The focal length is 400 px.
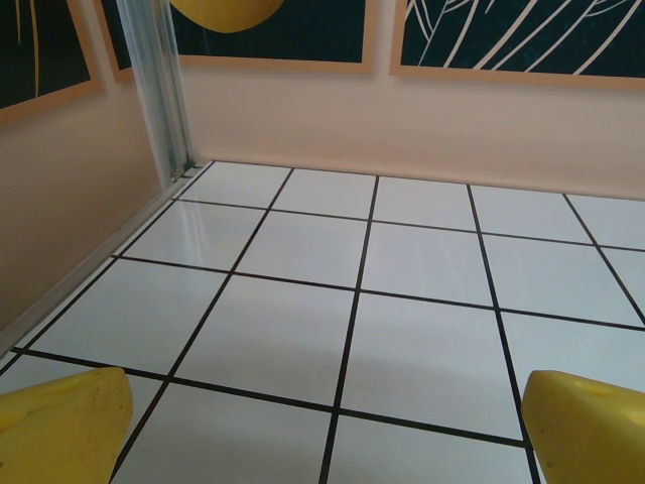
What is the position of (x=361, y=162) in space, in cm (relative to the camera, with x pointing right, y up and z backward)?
(5.1, 10.2, -49.8)

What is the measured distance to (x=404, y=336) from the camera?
0.261m

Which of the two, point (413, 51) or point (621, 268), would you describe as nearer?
point (621, 268)

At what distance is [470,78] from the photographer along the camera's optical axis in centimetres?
42.1

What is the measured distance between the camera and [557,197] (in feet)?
1.378

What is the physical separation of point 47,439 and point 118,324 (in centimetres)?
22.0

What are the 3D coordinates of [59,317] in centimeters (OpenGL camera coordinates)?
(-18.0, -5.0, -27.3)

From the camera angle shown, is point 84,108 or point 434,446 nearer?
point 434,446

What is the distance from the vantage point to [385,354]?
0.249 meters

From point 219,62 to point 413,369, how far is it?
405 millimetres

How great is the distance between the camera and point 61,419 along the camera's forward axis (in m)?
0.071

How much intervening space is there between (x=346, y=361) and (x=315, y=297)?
0.198ft

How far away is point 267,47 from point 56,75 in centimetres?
21.0

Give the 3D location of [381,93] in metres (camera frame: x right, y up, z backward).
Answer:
(0.069, 0.170, -0.447)

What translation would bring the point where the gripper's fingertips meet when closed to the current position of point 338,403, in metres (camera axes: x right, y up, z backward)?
(0.008, -0.054, -0.127)

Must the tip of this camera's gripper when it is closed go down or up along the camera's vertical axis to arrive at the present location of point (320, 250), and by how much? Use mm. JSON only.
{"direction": "up", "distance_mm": 29}

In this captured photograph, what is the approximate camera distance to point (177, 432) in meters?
0.206

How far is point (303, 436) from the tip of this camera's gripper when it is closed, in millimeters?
129

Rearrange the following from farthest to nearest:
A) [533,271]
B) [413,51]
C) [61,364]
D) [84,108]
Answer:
[413,51] → [84,108] → [533,271] → [61,364]

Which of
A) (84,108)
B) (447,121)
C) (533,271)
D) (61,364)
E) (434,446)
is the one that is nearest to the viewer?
(434,446)

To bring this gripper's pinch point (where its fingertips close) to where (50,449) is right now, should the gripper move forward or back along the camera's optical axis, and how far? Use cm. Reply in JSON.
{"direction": "back", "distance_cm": 2.5}

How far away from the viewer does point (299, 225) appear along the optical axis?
0.372m

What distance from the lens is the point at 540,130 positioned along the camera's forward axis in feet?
1.428

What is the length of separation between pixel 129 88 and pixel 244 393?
0.381m

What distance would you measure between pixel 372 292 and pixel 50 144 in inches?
12.24

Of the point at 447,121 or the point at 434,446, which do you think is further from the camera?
the point at 447,121

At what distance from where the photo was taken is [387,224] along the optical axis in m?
0.373
